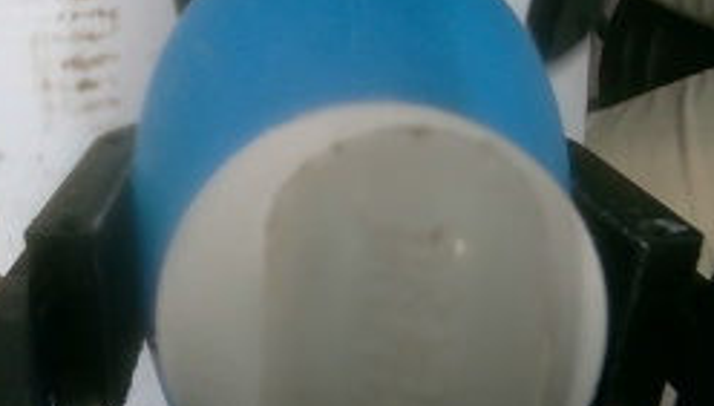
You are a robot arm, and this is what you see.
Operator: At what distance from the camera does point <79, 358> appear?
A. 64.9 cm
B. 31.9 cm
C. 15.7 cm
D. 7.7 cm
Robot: D
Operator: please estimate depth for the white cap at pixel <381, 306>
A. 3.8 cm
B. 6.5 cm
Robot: B
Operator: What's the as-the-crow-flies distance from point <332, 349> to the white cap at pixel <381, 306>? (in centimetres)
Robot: 0.7 cm
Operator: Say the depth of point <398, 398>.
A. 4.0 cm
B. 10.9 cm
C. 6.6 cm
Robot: C
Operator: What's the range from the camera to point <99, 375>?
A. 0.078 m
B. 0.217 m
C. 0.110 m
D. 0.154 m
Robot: A
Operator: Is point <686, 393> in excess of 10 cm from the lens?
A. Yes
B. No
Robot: B
